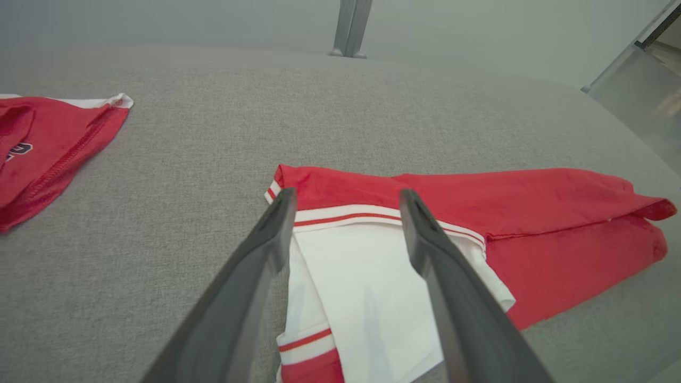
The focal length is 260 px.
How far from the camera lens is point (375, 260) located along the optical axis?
8.02 inches

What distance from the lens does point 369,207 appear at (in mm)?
223

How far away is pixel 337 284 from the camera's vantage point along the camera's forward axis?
0.610 feet

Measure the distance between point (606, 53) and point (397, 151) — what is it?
112.6 cm

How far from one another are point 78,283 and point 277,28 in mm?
639

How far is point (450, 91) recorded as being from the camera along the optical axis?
40.0 centimetres

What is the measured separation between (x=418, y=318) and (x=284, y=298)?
3.92 inches

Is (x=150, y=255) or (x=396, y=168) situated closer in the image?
(x=150, y=255)

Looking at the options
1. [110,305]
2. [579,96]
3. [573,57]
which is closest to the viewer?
[110,305]

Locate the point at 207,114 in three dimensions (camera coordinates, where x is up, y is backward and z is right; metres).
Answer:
(0.071, -0.267, -0.137)

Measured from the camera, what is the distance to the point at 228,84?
0.305 meters

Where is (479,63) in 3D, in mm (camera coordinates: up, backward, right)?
(378, -805, 441)

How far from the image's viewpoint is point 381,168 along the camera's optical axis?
26.6 centimetres

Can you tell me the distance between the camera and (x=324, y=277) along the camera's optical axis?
186 millimetres

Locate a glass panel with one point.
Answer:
(633, 90)

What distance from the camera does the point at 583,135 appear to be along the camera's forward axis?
411 millimetres

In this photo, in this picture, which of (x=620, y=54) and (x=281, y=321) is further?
(x=620, y=54)

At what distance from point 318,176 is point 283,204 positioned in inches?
5.11
